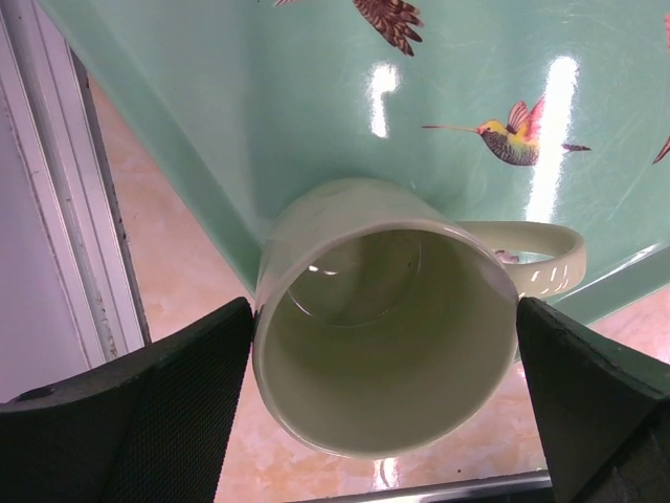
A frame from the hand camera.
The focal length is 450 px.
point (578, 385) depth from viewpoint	96 millimeters
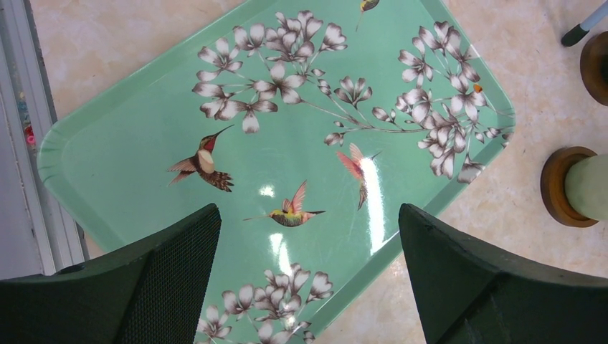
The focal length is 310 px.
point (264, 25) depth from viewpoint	328 millimeters
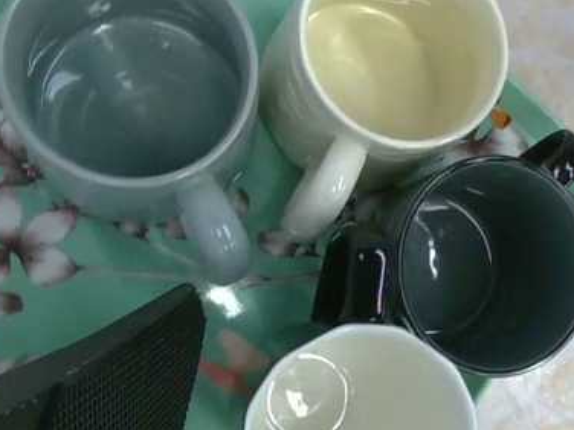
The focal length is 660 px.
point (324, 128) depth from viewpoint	272 millimeters
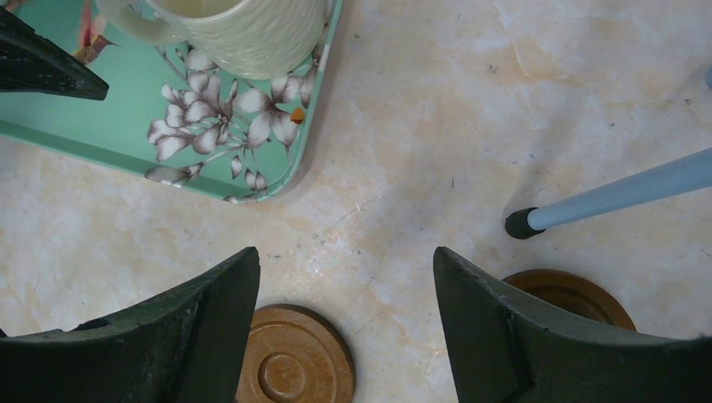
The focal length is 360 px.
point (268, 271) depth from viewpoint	284 millimeters
